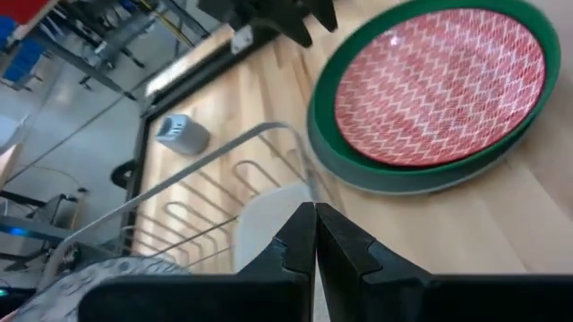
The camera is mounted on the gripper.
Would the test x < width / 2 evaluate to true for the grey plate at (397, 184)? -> No.
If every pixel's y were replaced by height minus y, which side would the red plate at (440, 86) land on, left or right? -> Right.
